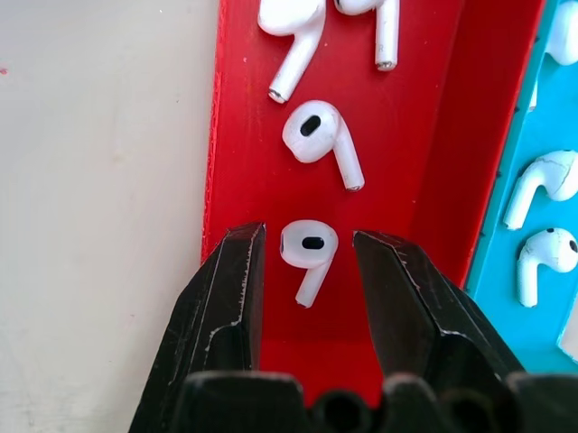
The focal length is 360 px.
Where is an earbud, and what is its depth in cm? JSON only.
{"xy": [316, 130], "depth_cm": 10.0}
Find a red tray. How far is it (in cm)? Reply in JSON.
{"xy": [428, 122], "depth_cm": 11.5}
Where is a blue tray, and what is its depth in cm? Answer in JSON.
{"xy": [533, 331], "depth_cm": 14.5}
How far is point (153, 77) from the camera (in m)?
0.10
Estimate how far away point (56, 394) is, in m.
0.13
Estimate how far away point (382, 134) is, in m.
0.11
